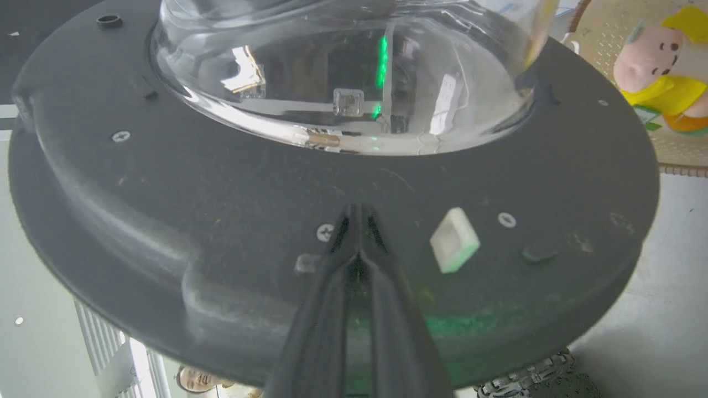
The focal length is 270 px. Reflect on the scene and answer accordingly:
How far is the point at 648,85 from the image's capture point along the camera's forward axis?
288mm

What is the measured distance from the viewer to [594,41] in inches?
14.45

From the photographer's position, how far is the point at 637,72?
0.290 m

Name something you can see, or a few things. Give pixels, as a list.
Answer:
- washing machine door [221, 209]
